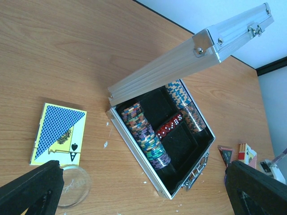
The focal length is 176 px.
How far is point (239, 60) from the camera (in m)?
0.753
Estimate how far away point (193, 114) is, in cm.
40.7
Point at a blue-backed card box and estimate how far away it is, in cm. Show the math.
Pixel: (60, 134)
Opposite edges: (37, 133), (82, 142)
Apparent size = √((82 - 37)² + (142 - 133)²) = 46 px
True size ≈ 6.5 cm
Depth = focal length · true size / apparent size = 176 · 6.5 / 46 = 24.9 cm
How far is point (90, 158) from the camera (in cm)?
29.9
